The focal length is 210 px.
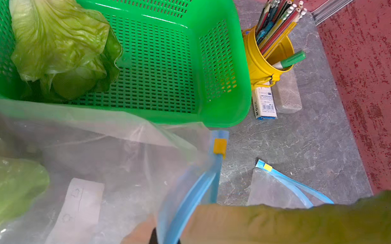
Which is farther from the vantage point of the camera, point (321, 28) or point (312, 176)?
point (321, 28)

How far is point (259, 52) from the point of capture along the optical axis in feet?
1.218

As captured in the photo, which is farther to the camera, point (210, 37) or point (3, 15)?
point (210, 37)

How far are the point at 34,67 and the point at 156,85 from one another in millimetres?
200

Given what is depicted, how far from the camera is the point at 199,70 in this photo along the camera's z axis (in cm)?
43.7

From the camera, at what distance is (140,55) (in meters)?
0.379

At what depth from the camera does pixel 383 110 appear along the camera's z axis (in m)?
0.674

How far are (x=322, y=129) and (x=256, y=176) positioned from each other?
10.70 inches

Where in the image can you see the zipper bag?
(109, 164)

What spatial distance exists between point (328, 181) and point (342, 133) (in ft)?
0.508

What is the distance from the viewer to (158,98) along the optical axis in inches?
14.78

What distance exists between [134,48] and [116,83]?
77mm

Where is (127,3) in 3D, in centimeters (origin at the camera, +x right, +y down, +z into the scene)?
(-12.8, -20.6, 37.6)

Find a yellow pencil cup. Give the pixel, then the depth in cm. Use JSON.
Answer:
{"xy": [267, 59], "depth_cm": 40.3}

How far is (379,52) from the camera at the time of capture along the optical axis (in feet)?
2.224

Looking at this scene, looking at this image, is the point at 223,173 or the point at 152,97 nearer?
the point at 152,97

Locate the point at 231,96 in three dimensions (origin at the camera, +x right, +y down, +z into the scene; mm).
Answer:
(57, -41, 370)

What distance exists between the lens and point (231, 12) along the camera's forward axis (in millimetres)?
394

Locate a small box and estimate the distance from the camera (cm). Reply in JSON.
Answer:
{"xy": [264, 102], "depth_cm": 49.5}

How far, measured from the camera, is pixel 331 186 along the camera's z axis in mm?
556
